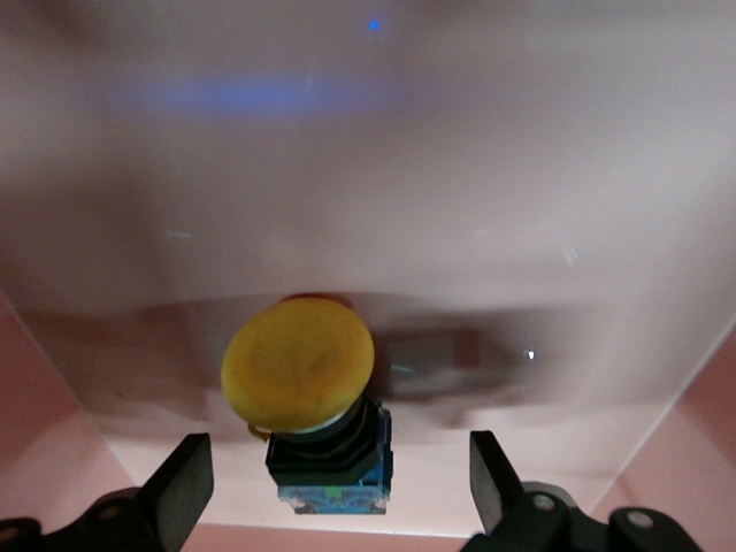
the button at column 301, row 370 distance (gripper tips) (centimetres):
6.6
